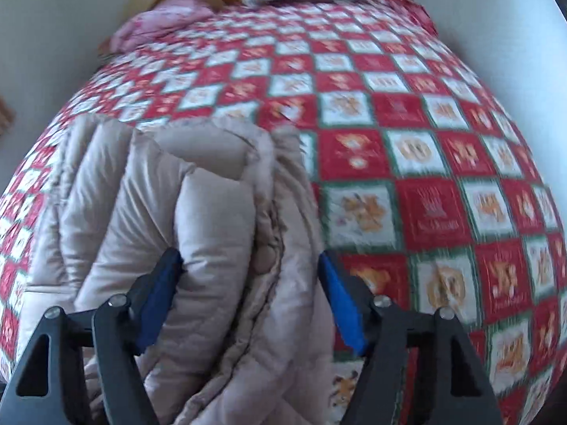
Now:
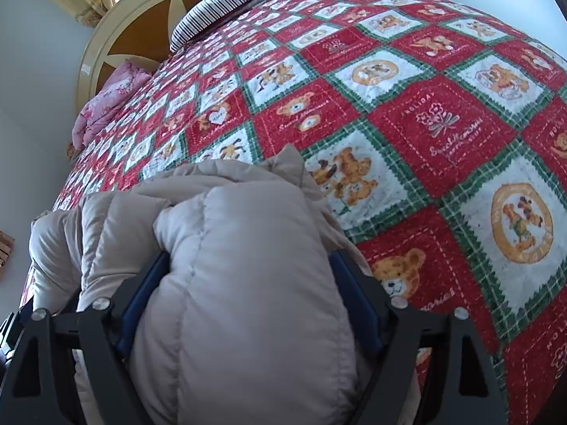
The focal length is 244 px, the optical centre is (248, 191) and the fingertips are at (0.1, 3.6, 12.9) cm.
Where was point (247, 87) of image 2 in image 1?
[320, 98]
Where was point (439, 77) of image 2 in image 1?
[451, 180]
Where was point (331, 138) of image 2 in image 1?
[367, 182]
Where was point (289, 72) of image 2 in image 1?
[356, 107]
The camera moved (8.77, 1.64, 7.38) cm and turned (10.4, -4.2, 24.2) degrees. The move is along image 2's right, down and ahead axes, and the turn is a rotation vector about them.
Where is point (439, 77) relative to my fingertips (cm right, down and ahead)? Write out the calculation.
Match in image 1: (451, 180)
Lens distortion: large, but it has little effect on this depth
Corrected for the turn = (451, 180) rotated by (-10.4, 4.2, -24.2) degrees = (463, 134)
Shift in y = 134 - 77 = 57 px
Pixels from centre = 134 - 191 = -57 px
Depth = (focal length * move down - pixels from centre * move ahead) / shift = (244 * 1.64 - (-57) * 7.38) / 57 = (400.16 - (-420.66)) / 57 = 820.82 / 57 = 14.4 cm
Right of the camera ≈ 16.6 cm
Down from the camera ≈ -10.0 cm
Offset = (right, down, depth) - fingertips = (16.6, -10.0, 14.4) - (0.1, 3.6, 12.9) = (16.5, -13.6, 1.5) cm
Between the fingers? no
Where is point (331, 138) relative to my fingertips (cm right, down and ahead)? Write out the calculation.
Match in image 1: (367, 182)
Lens distortion: too large to triangulate
Depth by eye ≈ 18.4 cm
Right of the camera ≈ 6.7 cm
Down from the camera ≈ -4.3 cm
Offset = (right, down, depth) - fingertips = (6.7, -4.3, 18.4) - (0.1, 3.6, 12.9) = (6.6, -7.9, 5.5) cm
Between the fingers? no
